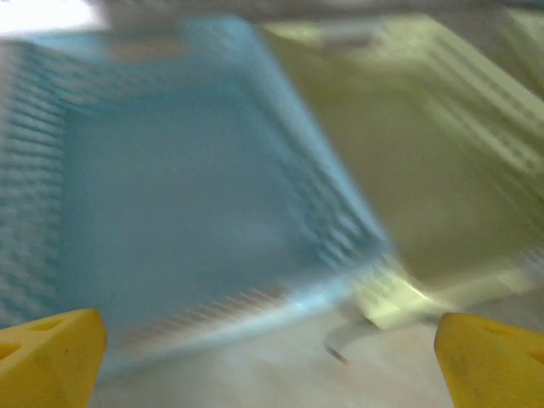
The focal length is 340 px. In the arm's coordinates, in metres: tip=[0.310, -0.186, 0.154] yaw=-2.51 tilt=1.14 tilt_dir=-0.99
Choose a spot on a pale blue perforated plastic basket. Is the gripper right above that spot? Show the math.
Pale blue perforated plastic basket: at (176, 187)
Spot straight below the gripper: (242, 407)
Gap right in the picture ≈ -0.068 m
Gap up in the picture ≈ 0.168 m
Picture right, in the arm's axes = (cos(yaw), sin(yaw)) = (cos(-2.51), sin(-2.51)) = (-0.807, -0.590)
Picture up, in the arm's axes = (-sin(yaw), cos(yaw)) = (0.590, -0.807)
Move = gap right · picture right + gap up · picture up = -0.068 · (-0.807, -0.590) + 0.168 · (0.590, -0.807) = (0.154, -0.095) m
Target = tip + move = (0.310, -0.186) + (0.154, -0.095) = (0.464, -0.281) m
Length of the move = √(0.154² + (-0.095)²) = 0.181 m
Lined up (within 0.02 m)? 0.181 ≥ 0.02, so no
